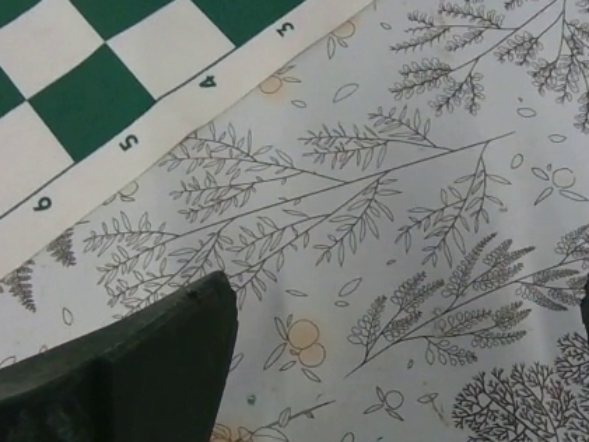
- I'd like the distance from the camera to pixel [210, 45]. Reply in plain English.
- In camera coordinates, pixel [210, 45] has a depth of 9.8 inches.
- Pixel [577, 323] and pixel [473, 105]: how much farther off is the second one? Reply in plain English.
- The distance from the camera to pixel [473, 105] exceeds that to pixel [577, 323] by 1.3 inches.
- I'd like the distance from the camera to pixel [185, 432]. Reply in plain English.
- From the viewpoint of this photo, pixel [185, 432] is 4.9 inches away.
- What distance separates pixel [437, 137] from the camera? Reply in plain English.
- Pixel [437, 137] has a depth from the camera of 8.6 inches.
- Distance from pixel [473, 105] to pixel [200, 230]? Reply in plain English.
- The segment joining pixel [200, 230] and pixel [473, 105] has a length of 4.3 inches.
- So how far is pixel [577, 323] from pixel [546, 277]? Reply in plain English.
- distance from pixel [577, 323] to pixel [546, 277] is roughly 0.7 inches
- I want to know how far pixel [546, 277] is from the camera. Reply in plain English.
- The camera is separated from pixel [546, 277] by 7.6 inches.
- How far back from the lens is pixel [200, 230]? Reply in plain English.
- Pixel [200, 230] sits 8.8 inches from the camera.
